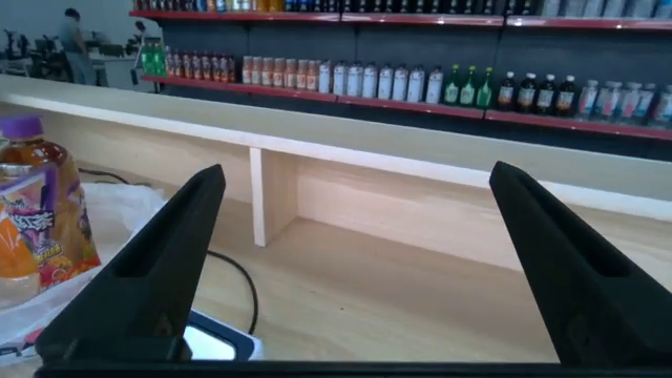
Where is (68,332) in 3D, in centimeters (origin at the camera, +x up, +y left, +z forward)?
(-2.5, 4.8, 6.2)

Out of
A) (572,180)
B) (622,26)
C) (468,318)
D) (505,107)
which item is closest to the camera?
(572,180)

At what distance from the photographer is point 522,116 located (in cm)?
158.9

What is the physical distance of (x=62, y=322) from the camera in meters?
0.06

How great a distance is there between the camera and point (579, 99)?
5.055ft

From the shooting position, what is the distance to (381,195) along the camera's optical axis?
0.53 metres

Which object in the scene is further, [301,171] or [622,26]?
[622,26]

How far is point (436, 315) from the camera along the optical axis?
0.41 meters

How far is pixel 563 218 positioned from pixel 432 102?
1824 mm

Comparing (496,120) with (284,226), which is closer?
(284,226)

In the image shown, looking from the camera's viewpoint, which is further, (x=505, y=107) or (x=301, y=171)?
(x=505, y=107)

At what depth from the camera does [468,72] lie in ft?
5.55

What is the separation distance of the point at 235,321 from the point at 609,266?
15.07 inches

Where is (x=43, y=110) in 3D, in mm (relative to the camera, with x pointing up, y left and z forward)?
(193, 674, 795)

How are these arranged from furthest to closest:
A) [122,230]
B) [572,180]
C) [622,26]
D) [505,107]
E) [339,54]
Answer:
[339,54] > [505,107] > [622,26] > [122,230] > [572,180]

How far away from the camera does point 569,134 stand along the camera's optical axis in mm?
1696

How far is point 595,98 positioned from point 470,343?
1.62m

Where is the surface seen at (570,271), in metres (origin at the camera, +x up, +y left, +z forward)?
(-0.018, -0.055, 0.080)

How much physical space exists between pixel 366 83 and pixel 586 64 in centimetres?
103.7

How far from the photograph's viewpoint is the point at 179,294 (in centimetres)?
8.4

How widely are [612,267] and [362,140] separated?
0.37 metres

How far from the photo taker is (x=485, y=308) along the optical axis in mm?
427

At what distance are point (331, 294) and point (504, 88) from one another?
1.61m
